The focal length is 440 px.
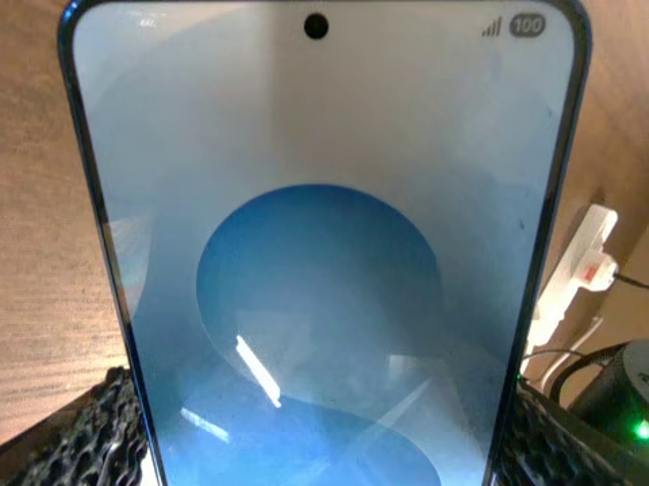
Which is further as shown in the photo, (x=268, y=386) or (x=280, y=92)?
(x=268, y=386)

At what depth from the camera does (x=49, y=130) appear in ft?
0.51

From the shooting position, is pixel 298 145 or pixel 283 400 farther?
pixel 283 400

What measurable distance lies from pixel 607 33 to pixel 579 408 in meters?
0.35

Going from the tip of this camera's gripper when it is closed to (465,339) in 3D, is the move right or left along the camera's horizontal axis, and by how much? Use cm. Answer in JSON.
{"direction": "right", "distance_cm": 2.6}

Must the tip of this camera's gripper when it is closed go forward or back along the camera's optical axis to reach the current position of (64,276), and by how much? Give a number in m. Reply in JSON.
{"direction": "forward", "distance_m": 0.086}

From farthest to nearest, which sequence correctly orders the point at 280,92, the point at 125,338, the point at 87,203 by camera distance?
the point at 87,203 > the point at 125,338 > the point at 280,92

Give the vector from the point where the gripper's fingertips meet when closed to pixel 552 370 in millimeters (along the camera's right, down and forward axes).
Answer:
(439, 213, 740)

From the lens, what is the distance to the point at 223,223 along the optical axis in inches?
2.93

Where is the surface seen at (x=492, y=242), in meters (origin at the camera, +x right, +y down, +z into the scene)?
(0.028, 0.000, 0.073)

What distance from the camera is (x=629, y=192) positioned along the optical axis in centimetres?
66.7

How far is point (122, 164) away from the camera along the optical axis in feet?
0.23

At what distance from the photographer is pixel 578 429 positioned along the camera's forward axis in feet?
0.23

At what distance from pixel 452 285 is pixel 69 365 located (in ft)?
0.62

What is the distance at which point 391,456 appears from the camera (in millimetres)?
93

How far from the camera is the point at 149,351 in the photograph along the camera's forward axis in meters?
0.09

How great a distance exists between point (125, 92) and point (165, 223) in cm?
2.1

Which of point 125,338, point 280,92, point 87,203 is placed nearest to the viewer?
point 280,92

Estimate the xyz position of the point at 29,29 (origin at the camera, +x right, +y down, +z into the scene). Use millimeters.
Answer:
(-95, -69, 142)

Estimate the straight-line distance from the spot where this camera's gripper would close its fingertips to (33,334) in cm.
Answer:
15.0

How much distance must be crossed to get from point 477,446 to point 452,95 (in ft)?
0.23

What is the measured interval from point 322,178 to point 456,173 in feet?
0.07

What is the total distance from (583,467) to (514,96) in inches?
2.23

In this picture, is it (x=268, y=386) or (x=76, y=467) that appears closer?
(x=76, y=467)

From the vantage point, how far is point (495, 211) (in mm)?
71

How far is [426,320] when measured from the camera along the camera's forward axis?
0.08 metres

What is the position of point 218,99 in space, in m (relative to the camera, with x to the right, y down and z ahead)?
(-0.016, -0.022, 0.066)
